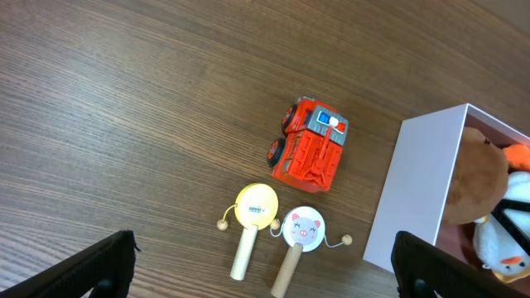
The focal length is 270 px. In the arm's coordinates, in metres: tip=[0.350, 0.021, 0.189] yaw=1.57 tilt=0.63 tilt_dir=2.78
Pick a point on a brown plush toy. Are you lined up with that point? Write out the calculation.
Brown plush toy: at (479, 182)
Going straight down, the gripper lands at: (217, 204)
Gap right in the picture ≈ 0.254 m
Gap up in the picture ≈ 0.024 m
Picture right, in the arm's axes = (cos(yaw), sin(yaw)) = (cos(1.57), sin(1.57)) = (0.001, 1.000)
Picture up, in the arm's axes = (-sin(yaw), cos(yaw)) = (-1.000, 0.001)
Move = gap right × picture right + gap up × picture up = 0.254 × (0.001, 1.000) + 0.024 × (-1.000, 0.001) = (-0.024, 0.254) m
New position = tip + move = (0.350, 0.021) + (-0.024, 0.254) = (0.326, 0.275) m
Distance to move = √((-0.024)² + 0.254²) = 0.255 m
Lined up (within 0.02 m)? 0.255 ≥ 0.02, so no
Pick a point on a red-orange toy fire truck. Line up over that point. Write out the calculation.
Red-orange toy fire truck: at (304, 154)
Going straight down, the gripper lands at: (217, 204)
Gap right in the picture ≈ 0.072 m
Gap up in the picture ≈ 0.049 m
Picture right, in the arm's axes = (cos(yaw), sin(yaw)) = (cos(1.57), sin(1.57)) = (0.001, 1.000)
Picture up, in the arm's axes = (-sin(yaw), cos(yaw)) = (-1.000, 0.001)
Move = gap right × picture right + gap up × picture up = 0.072 × (0.001, 1.000) + 0.049 × (-1.000, 0.001) = (-0.049, 0.072) m
New position = tip + move = (0.350, 0.021) + (-0.049, 0.072) = (0.301, 0.093) m
Distance to move = √((-0.049)² + 0.072²) = 0.087 m
Lined up before the move (within 0.02 m)? 0.087 ≥ 0.02, so no
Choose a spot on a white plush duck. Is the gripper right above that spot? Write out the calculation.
White plush duck: at (503, 256)
Going straight down, the gripper lands at: (217, 204)
Gap right in the picture ≈ 0.324 m
Gap up in the picture ≈ -0.060 m
Picture right, in the arm's axes = (cos(yaw), sin(yaw)) = (cos(1.57), sin(1.57)) = (0.001, 1.000)
Picture up, in the arm's axes = (-sin(yaw), cos(yaw)) = (-1.000, 0.001)
Move = gap right × picture right + gap up × picture up = 0.324 × (0.001, 1.000) + (-0.060) × (-1.000, 0.001) = (0.060, 0.324) m
New position = tip + move = (0.350, 0.021) + (0.060, 0.324) = (0.410, 0.345) m
Distance to move = √(0.060² + 0.324²) = 0.330 m
Lined up (within 0.02 m)? 0.330 ≥ 0.02, so no
